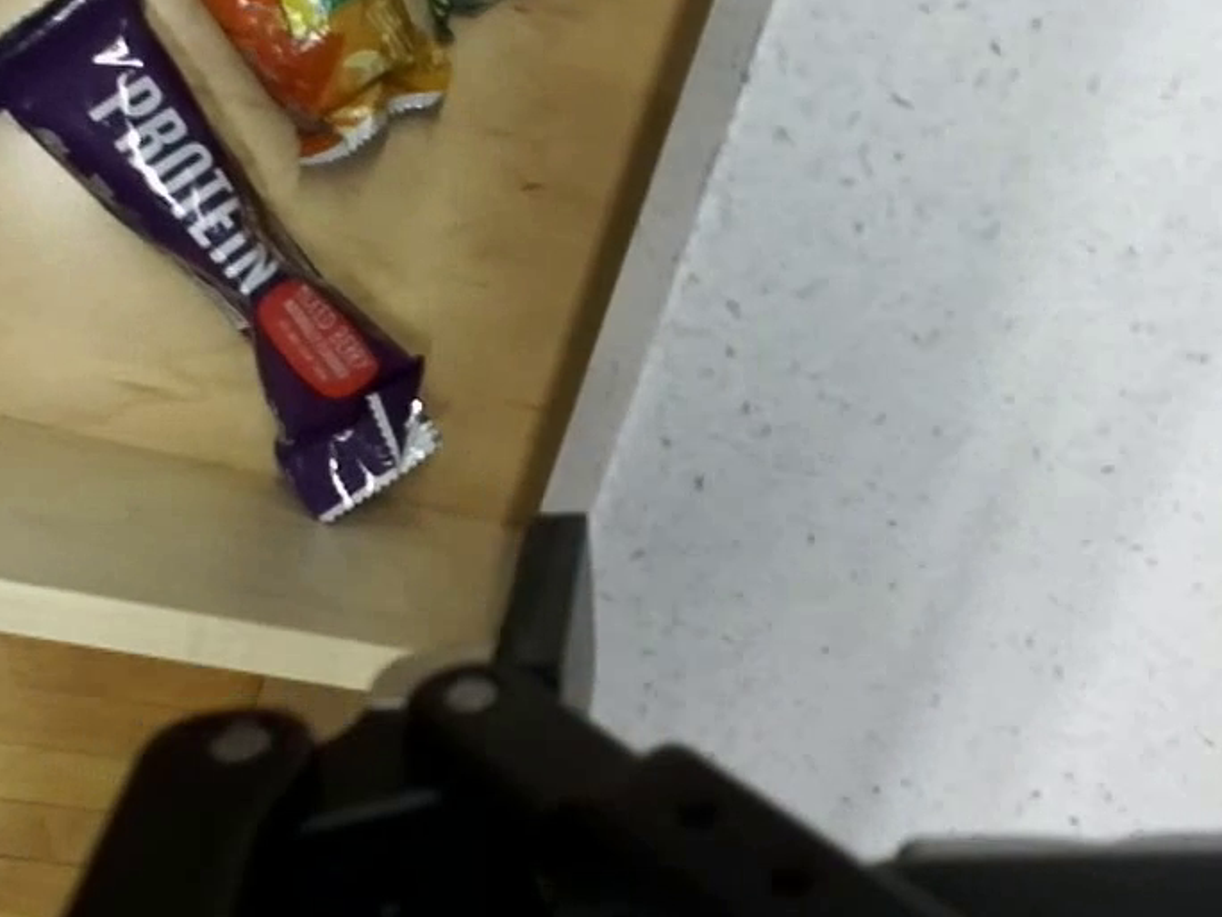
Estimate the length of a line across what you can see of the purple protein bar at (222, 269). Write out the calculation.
Physical size ≈ 14.6 cm
Endpoints: (32, 13), (385, 488)
Size in the image = √((385 - 32)² + (488 - 13)²) = 592 px
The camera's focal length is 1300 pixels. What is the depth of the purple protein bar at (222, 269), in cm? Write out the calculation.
Distance from the camera = focal length · physical size / size in the image = 1300 · 14.6 / 592 = 32.1 cm
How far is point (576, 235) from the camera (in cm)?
38.0
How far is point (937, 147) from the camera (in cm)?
23.3
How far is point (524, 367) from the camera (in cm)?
39.0
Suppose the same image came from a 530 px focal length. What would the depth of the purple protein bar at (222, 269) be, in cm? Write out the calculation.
Distance from the camera = focal length · physical size / size in the image = 530 · 14.6 / 592 = 13.1 cm
